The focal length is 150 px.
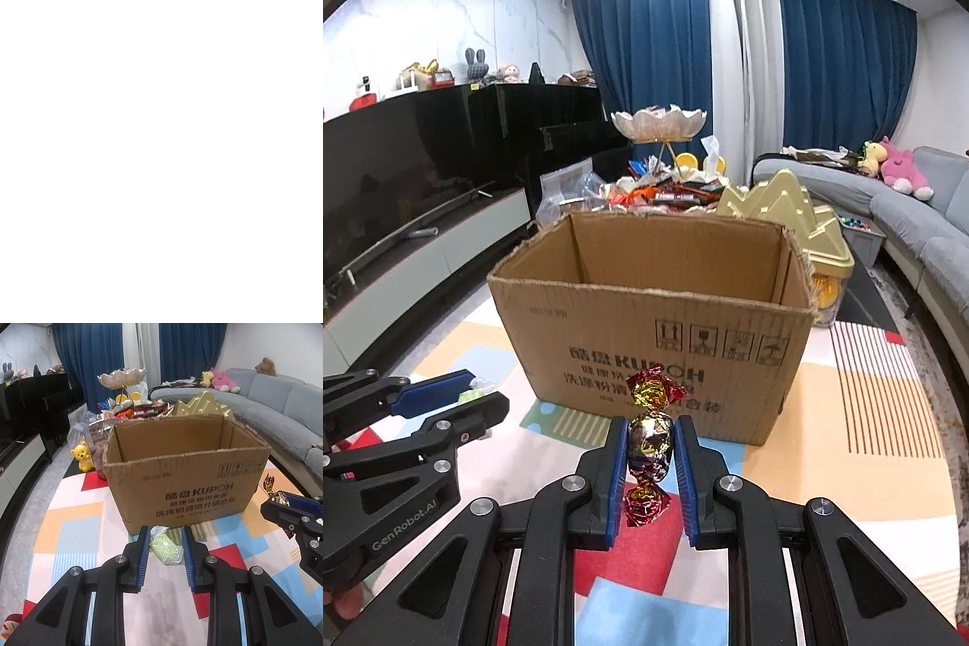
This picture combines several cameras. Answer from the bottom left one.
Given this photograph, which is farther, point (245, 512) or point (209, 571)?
point (245, 512)

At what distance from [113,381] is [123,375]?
4.1cm

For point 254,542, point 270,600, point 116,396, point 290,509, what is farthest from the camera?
point 116,396

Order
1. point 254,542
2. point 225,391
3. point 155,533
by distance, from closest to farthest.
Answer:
point 155,533 → point 254,542 → point 225,391

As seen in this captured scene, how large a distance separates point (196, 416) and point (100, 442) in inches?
8.31

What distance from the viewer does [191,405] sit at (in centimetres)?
35.9

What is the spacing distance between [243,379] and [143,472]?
247.8cm

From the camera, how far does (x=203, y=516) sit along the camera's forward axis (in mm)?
251

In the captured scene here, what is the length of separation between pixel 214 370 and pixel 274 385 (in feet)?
4.083

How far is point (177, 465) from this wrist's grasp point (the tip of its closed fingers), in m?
0.075

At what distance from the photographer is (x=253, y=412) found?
0.974 meters

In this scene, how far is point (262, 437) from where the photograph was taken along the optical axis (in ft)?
3.154

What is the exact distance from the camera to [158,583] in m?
0.188

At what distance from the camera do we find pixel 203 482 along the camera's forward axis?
0.192 meters

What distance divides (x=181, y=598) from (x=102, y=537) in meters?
0.174

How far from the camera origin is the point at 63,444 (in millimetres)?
1773

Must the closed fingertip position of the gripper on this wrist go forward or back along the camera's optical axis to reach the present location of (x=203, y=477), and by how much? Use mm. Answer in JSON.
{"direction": "forward", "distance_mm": 58}

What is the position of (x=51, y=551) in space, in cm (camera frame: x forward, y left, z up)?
(22.8, 22.6, -13.1)

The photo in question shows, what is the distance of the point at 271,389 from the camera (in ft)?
3.911

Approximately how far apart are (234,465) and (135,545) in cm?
15.6

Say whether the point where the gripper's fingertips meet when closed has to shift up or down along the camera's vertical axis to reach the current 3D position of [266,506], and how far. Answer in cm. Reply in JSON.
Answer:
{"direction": "up", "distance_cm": 2.2}

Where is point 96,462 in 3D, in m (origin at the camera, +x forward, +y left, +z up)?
(0.351, 0.159, 0.056)

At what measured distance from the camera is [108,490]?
0.354 meters

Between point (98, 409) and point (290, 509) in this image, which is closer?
point (290, 509)

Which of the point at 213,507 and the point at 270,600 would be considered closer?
the point at 270,600

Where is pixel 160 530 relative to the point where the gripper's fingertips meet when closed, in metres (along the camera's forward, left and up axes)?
(0.004, 0.005, 0.000)

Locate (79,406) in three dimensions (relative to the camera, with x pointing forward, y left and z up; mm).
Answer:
(1753, 1169, 1132)
